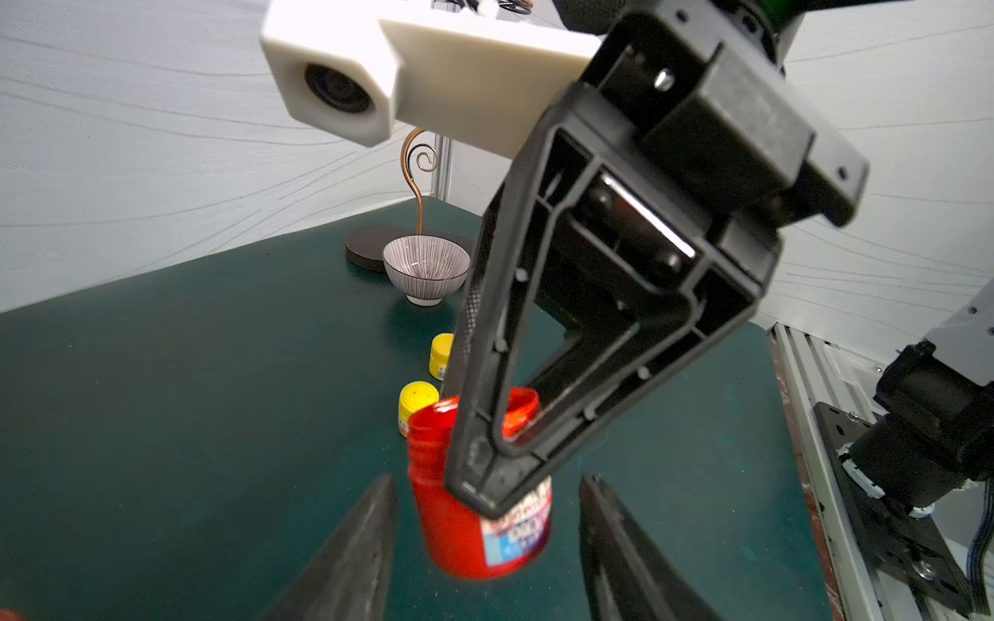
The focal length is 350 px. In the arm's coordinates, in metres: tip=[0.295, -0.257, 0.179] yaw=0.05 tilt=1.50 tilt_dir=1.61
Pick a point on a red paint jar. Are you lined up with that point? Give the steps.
Red paint jar: pixel (467, 527)
Spot straight below the gripper: (492, 497)
Gap right in the picture ≈ -0.006 m
Gap up in the picture ≈ -0.010 m
Picture right, in the arm's axes = (cos(yaw), sin(yaw)) = (cos(0.05), sin(0.05)) = (0.999, 0.050)
Picture up, in the arm's axes = (-sin(yaw), cos(yaw)) = (-0.050, 0.999)
Move = gap right × picture right + gap up × picture up = -0.006 × (0.999, 0.050) + (-0.010) × (-0.050, 0.999) = (-0.005, -0.010) m
Goal = tip + move = (0.295, -0.257) + (-0.005, -0.010) = (0.290, -0.267) m
Length of the move = √((-0.005)² + (-0.010)²) = 0.011 m
Lined up (within 0.02 m)? 0.011 < 0.02, so yes
